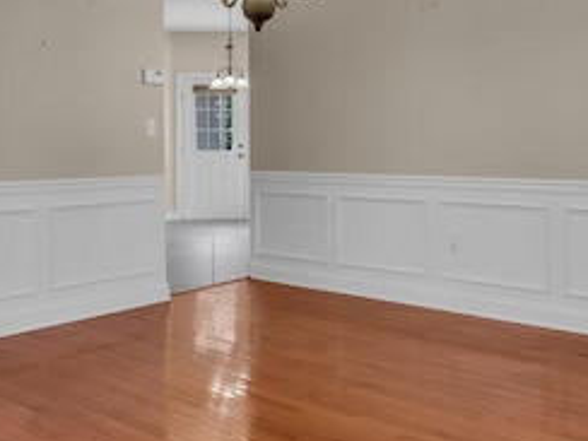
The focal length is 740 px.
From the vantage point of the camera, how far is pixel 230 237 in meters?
8.71

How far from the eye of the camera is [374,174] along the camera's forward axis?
554cm

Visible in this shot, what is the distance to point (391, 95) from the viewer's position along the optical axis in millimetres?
5405

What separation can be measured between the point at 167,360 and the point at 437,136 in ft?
8.05

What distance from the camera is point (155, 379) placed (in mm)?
3662

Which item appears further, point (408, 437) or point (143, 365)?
point (143, 365)

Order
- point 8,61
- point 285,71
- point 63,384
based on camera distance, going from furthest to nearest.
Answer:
1. point 285,71
2. point 8,61
3. point 63,384

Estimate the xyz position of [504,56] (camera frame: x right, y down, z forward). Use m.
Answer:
(1.36, -1.08, 4.83)

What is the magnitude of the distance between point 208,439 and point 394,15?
11.5 feet

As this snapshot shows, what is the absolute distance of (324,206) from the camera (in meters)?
5.85

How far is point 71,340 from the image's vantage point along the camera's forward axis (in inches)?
170

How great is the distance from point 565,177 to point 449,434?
220 centimetres

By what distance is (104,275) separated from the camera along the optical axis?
501cm

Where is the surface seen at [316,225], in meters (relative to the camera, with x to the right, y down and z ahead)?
(0.17, 0.02, 5.90)

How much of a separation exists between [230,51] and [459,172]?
233 inches

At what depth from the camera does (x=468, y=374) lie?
3834 mm

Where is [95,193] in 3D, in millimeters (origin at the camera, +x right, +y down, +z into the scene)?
(-1334, -185, 4899)

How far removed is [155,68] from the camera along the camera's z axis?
17.2ft

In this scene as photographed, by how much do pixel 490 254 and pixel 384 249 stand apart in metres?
0.82

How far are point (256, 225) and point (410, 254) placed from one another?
1429 mm

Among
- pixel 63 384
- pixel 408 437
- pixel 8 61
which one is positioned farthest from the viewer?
pixel 8 61

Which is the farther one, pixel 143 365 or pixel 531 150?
pixel 531 150

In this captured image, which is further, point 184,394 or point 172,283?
point 172,283
